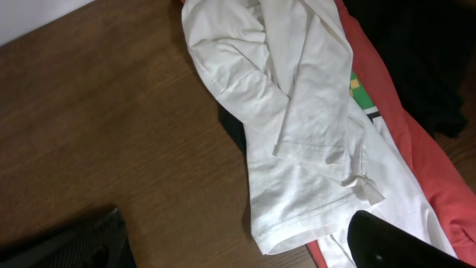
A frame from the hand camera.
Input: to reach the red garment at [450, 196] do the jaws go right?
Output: Yep
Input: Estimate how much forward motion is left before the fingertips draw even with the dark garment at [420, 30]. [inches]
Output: 10.2 inches
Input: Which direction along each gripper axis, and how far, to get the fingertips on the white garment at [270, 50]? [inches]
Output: Right: 1.5 inches, up: 1.7 inches, forward: 8.4 inches
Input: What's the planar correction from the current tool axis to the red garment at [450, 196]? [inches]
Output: Right: 9.3 inches, down: 4.0 inches
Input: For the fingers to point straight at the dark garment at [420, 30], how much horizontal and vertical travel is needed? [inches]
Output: Right: 9.2 inches, up: 2.5 inches
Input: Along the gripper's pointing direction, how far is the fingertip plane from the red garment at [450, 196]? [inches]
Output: 5.6 inches
